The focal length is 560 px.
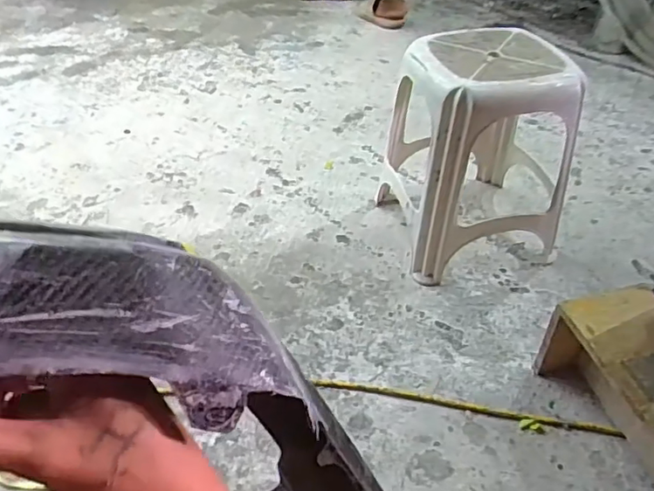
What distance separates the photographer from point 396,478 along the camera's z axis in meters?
0.919

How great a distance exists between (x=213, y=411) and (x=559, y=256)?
129.6 centimetres

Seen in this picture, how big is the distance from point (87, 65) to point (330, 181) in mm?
1250

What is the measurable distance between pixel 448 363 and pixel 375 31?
6.027 feet

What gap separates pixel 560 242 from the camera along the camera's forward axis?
1.434 m

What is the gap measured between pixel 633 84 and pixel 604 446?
1.732 m

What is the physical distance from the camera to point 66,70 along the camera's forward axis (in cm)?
217.3

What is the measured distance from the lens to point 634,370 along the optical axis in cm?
87.1

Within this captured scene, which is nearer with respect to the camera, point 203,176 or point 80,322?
point 80,322

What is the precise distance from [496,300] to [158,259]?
1.084m

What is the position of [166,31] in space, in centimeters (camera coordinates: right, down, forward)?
(-72.4, -96.6, 250.3)

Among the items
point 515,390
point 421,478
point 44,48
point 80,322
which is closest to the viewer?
point 80,322

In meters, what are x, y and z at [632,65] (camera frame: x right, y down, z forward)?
(1.332, -0.782, 2.423)

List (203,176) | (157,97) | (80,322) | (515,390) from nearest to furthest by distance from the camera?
(80,322) → (515,390) → (203,176) → (157,97)

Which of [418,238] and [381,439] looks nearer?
[381,439]

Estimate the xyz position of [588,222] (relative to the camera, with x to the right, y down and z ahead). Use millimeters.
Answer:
(715, -63, 1517)

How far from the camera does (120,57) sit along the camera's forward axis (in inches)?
89.28

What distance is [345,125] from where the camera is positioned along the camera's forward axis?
6.104ft

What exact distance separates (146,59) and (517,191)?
5.079ft

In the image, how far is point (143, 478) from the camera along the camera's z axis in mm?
249

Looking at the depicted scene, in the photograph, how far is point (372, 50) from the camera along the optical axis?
7.622ft

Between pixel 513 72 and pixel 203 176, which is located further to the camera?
pixel 203 176

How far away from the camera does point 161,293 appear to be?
268 millimetres
